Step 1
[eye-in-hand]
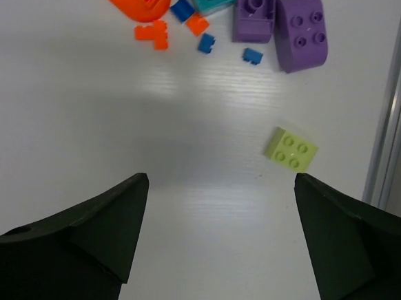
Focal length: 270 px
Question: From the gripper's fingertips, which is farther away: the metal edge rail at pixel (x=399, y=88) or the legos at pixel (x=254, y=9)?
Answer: metal edge rail

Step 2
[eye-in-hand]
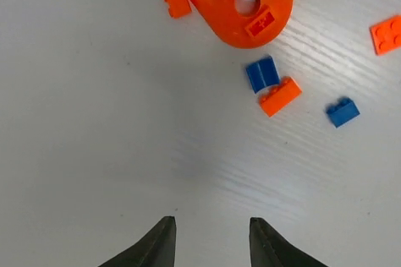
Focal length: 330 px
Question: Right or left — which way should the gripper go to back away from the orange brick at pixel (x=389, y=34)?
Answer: left

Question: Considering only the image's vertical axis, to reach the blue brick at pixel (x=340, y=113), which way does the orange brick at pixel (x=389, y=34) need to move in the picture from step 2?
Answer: down

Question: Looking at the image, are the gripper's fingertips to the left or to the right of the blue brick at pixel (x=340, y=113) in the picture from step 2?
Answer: left

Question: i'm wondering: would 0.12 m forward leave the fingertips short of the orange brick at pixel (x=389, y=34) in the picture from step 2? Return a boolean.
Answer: False

